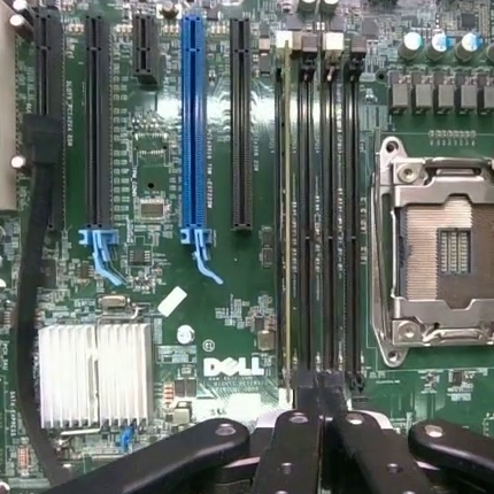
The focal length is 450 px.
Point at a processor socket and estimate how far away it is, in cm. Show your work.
Position in the image: (455, 254)
Edge pixels: (451, 159), (455, 345)
Span in pixels = √((455 − 451)² + (345 − 159)²) = 186 px
Real span ≈ 8.4 cm
Depth = focal length × real span / span in pixels = 450 × 8.4 / 186 = 20.3 cm
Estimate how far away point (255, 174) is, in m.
0.20
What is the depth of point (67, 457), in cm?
19.7
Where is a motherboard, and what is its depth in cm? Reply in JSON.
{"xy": [151, 162], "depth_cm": 19.9}
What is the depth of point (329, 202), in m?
0.20
